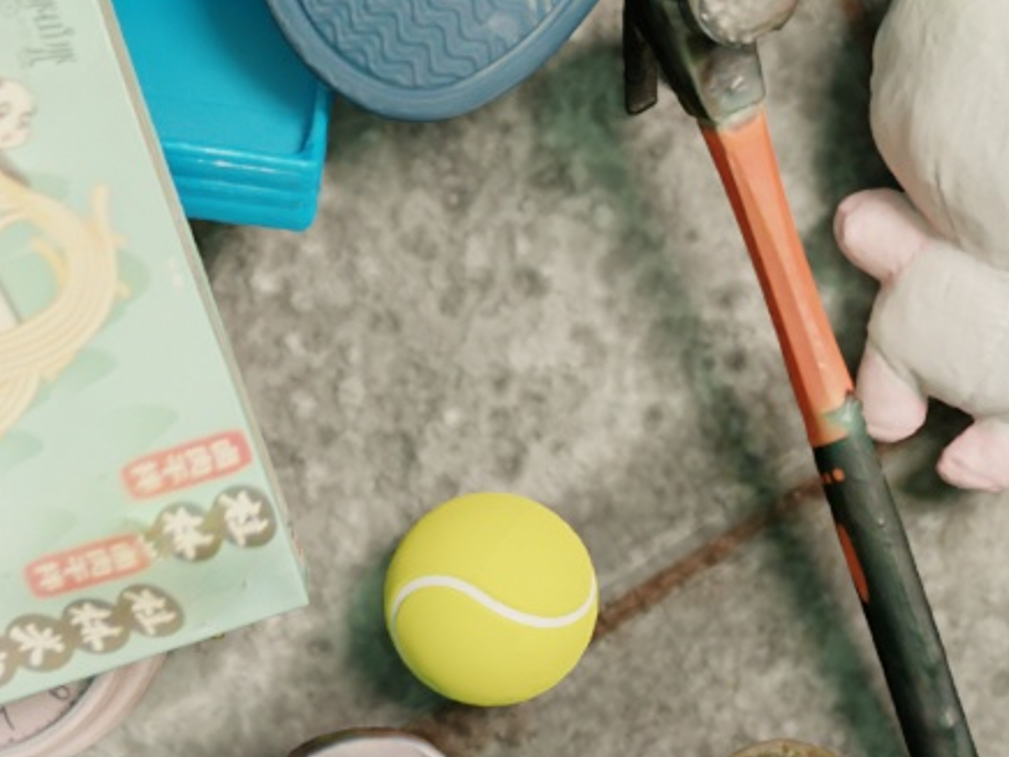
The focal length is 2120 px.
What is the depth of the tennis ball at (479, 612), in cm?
64.9
